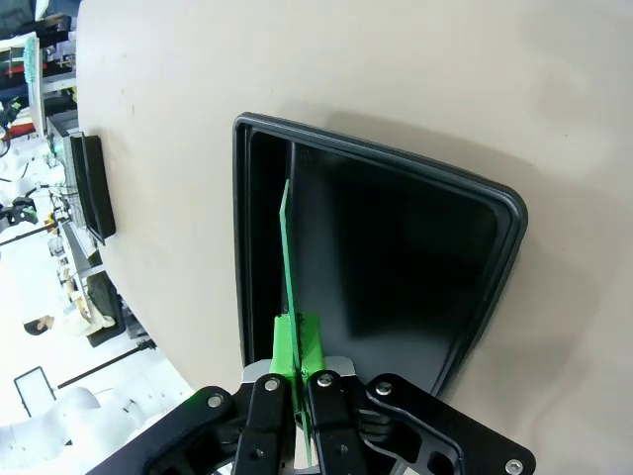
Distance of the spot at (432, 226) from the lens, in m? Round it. 0.14 m
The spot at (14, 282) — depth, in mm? 1726 mm
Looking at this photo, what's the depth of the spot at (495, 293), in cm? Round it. 11 cm
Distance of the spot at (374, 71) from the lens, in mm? 140 mm
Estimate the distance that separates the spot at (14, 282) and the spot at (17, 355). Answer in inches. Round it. 47 in
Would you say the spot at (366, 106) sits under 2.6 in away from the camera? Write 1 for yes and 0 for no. 0
